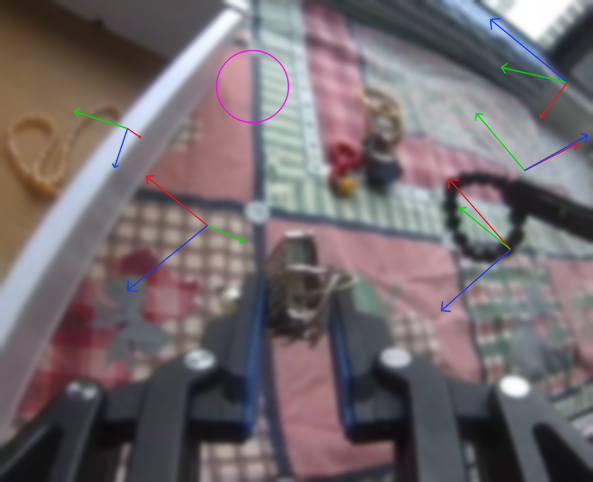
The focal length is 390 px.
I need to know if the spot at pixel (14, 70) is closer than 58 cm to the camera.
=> yes
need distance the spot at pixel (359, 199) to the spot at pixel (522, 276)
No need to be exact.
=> approx. 29 cm
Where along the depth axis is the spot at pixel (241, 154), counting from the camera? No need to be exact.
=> approx. 37 cm
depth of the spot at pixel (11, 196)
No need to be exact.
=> approx. 24 cm
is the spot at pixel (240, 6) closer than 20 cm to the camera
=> no
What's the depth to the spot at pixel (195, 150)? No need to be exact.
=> approx. 35 cm
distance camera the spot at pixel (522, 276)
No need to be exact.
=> approx. 50 cm
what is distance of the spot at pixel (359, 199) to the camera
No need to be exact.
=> approx. 42 cm
